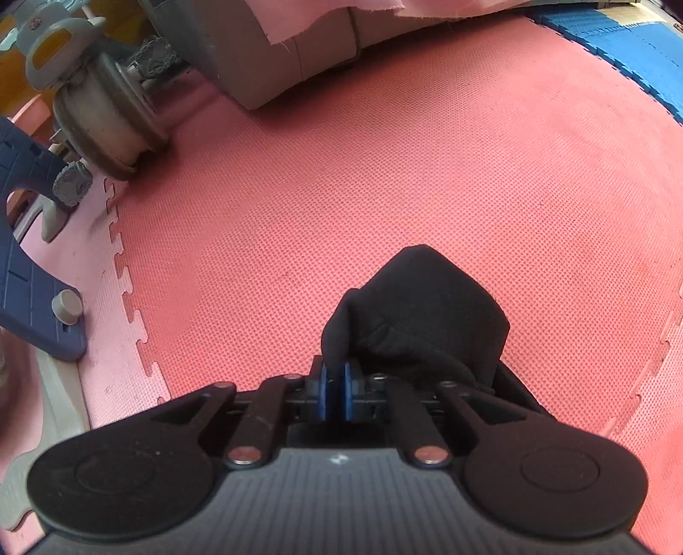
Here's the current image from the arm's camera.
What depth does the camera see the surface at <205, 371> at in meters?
0.283 metres
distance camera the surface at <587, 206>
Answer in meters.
0.264 metres
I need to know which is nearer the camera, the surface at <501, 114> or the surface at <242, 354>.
The surface at <242, 354>
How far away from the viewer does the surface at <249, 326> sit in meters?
0.291 metres
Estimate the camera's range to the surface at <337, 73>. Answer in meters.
0.424 metres
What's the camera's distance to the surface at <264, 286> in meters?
0.304 metres
